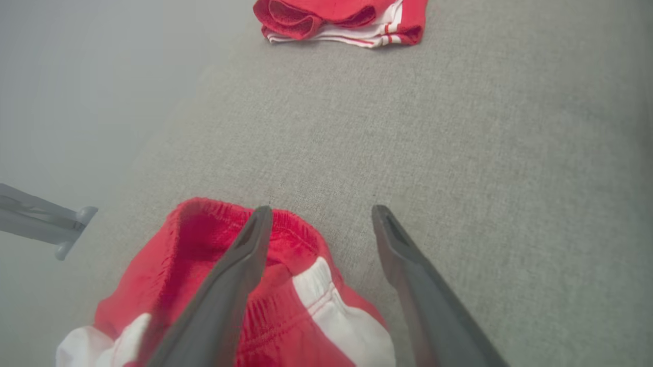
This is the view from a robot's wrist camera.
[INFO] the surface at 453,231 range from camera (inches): 6.0
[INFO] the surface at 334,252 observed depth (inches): 6.4
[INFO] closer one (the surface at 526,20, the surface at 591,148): surface at 591,148
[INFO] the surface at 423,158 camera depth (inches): 6.9
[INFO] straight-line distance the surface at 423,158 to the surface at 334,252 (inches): 3.5
